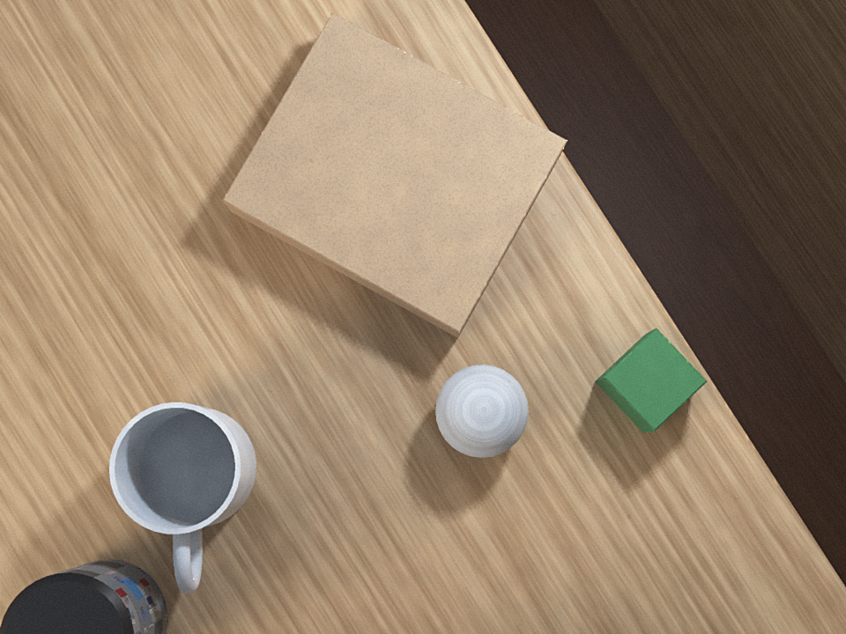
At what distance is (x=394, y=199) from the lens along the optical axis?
847 mm

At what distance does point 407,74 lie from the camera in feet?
2.81

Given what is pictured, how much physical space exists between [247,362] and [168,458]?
7.7 cm

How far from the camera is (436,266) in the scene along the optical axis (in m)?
0.84

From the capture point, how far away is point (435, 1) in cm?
90.1

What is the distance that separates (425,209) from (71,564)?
312 millimetres

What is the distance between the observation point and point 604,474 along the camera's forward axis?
0.87 metres

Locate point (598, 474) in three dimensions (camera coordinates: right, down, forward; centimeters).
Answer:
(11.0, 9.9, 87.0)

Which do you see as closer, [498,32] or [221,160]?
[221,160]

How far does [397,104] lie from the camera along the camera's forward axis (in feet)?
2.80

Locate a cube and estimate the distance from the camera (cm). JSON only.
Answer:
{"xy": [650, 381], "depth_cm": 83.2}

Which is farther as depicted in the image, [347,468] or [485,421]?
[347,468]

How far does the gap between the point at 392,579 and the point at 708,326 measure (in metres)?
0.82

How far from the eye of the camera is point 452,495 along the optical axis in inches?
34.20

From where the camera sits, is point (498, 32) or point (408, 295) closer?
point (408, 295)

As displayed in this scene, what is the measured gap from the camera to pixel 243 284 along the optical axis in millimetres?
882

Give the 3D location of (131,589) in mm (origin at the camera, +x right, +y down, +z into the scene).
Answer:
(-167, 156, 794)

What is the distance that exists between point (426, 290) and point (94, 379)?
0.722 feet

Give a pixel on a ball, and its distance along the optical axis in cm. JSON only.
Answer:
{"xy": [482, 410], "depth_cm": 81.7}
